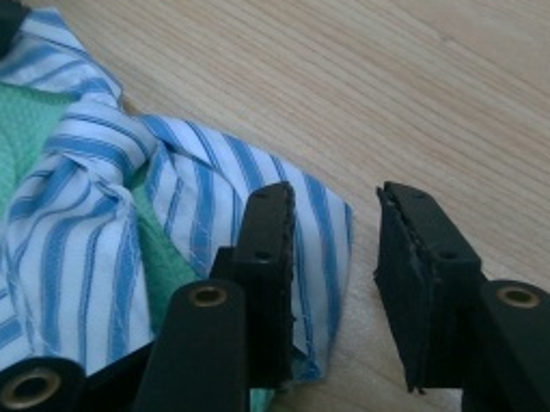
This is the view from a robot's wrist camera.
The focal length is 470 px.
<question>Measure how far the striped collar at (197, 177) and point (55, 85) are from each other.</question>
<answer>6.5 cm.</answer>
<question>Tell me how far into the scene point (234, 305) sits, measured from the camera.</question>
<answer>6.6 cm.</answer>
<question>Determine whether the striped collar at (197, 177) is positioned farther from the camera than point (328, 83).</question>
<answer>No.</answer>
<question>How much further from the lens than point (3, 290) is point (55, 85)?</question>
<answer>2.3 cm.</answer>
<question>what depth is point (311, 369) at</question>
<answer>11.0 cm.</answer>
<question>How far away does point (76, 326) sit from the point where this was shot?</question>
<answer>8.8 cm.</answer>
